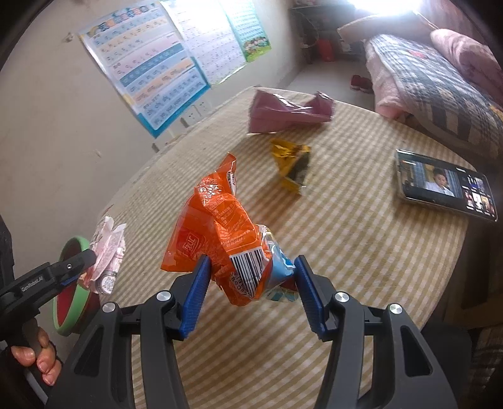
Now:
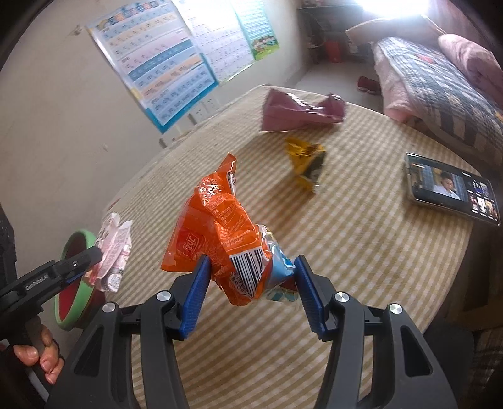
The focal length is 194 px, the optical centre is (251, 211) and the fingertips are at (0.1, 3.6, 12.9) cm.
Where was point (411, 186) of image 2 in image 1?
[401, 184]
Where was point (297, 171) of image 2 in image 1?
[282, 173]
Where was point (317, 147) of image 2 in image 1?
[302, 148]
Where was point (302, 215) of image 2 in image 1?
[288, 218]
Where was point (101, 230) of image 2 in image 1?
[95, 233]
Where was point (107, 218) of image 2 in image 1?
[101, 222]
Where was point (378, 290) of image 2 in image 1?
[367, 293]
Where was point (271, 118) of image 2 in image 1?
[258, 120]
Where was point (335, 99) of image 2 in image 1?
[323, 98]
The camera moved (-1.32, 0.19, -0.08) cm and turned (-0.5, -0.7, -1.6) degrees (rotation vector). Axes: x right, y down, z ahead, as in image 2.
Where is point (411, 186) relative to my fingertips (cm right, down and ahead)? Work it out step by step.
In image 1: (401, 184)
Lens distortion: too large to triangulate
Depth ~ 15.0 cm
Right of the camera ~ 16.8 cm
Down from the camera ~ -2.7 cm
From the fingertips = (right, down, depth) - fingertips = (16.8, -2.7, 15.0) - (0.1, 3.6, 12.9) = (16.7, -6.3, 2.1) cm
Would the fingertips close on that exact spot? no
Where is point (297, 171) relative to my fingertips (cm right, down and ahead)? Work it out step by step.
In image 1: (282, 173)
Lens distortion: too large to triangulate
Depth ~ 20.2 cm
Right of the camera ~ 5.0 cm
Down from the camera ~ -4.4 cm
From the fingertips = (right, down, depth) - fingertips = (5.0, -4.4, 20.2) - (0.1, 3.6, 12.9) = (4.9, -8.0, 7.3) cm
Would the fingertips close on that exact spot? no
